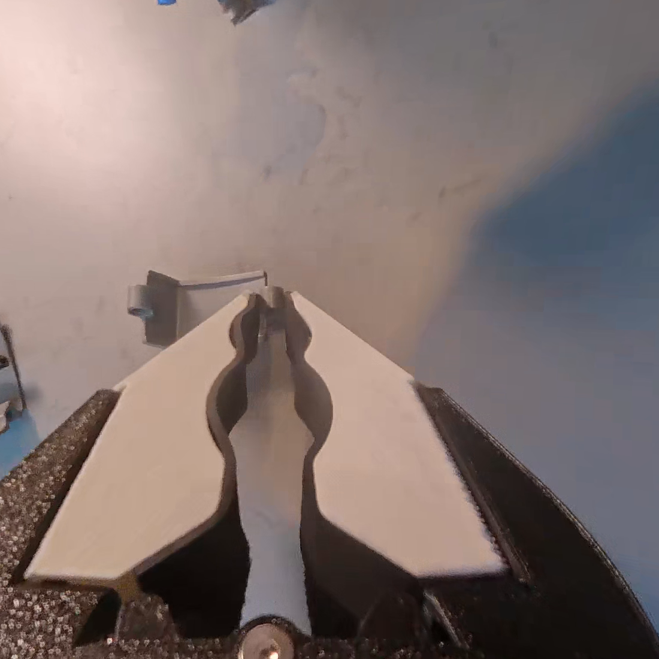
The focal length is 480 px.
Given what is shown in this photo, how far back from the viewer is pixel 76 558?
61mm

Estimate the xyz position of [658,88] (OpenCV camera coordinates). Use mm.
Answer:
(97, -72, 161)

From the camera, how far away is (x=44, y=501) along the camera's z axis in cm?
6.8

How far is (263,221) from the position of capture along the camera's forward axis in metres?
0.17

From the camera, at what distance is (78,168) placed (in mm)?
187

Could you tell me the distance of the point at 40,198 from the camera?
188 mm

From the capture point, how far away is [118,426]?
0.273ft

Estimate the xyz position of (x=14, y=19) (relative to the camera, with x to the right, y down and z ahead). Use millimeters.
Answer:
(-141, -136, 205)

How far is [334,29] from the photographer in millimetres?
181

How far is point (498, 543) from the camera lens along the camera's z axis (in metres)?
0.07

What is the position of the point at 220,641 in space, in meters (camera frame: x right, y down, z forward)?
(-0.013, 0.035, 0.052)

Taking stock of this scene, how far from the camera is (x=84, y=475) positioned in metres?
0.07
